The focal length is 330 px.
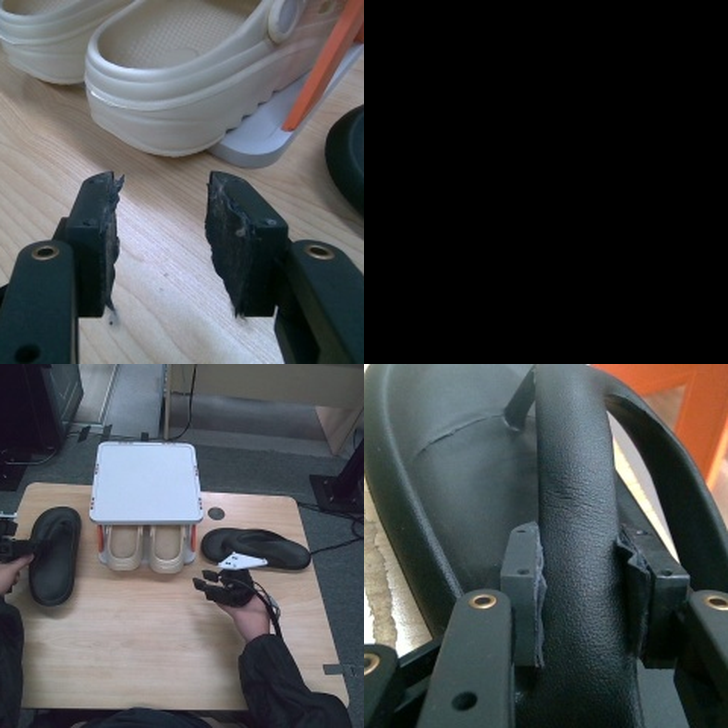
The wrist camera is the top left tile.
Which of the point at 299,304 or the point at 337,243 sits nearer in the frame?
the point at 299,304

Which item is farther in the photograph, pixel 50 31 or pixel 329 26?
pixel 329 26

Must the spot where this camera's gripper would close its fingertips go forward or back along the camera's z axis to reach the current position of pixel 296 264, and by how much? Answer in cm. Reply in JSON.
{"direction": "back", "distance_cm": 4.2}

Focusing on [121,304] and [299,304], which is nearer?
[299,304]

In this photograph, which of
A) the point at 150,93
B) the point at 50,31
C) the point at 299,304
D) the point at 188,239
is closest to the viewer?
the point at 299,304

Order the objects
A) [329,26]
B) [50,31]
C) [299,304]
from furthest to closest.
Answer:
1. [329,26]
2. [50,31]
3. [299,304]

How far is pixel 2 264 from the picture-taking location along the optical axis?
16.5cm

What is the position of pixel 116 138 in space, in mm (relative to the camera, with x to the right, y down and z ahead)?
(-45, -29, 218)

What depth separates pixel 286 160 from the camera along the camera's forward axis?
0.205 m

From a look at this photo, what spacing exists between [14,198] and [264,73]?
0.536 ft

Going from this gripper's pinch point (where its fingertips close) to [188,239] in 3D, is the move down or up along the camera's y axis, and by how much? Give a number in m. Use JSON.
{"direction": "down", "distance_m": 0.023}

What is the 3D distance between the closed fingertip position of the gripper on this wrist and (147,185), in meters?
0.084

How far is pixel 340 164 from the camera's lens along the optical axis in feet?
0.589

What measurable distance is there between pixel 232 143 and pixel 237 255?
12.2 cm

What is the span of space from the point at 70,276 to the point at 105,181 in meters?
0.039

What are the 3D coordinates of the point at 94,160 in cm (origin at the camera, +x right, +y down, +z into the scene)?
(-5.6, -1.4, 20.8)

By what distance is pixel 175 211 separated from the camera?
0.607 ft

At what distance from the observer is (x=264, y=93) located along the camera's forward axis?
0.204 meters

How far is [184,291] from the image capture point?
158 millimetres

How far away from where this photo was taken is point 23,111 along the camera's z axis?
237 millimetres

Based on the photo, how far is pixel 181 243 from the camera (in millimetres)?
173

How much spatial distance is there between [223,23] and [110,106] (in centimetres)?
9.8

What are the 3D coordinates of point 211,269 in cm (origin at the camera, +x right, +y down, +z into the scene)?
(1.4, 4.3, 16.5)

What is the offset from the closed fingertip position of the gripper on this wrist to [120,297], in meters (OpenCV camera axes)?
(-0.023, 0.049, 0.043)

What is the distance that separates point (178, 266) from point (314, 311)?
0.360ft

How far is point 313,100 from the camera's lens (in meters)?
0.202

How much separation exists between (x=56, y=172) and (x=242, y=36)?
5.18 inches
